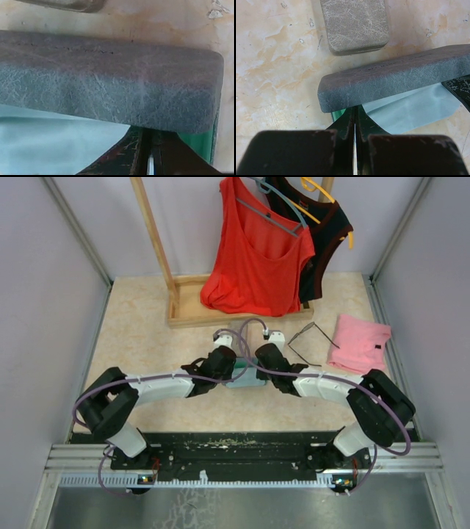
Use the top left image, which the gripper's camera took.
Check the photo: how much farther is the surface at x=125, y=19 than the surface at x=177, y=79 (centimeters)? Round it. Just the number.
9
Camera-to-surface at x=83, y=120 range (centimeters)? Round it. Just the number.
18
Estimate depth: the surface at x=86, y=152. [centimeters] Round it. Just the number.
19
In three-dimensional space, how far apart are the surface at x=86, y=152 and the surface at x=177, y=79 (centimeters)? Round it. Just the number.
10
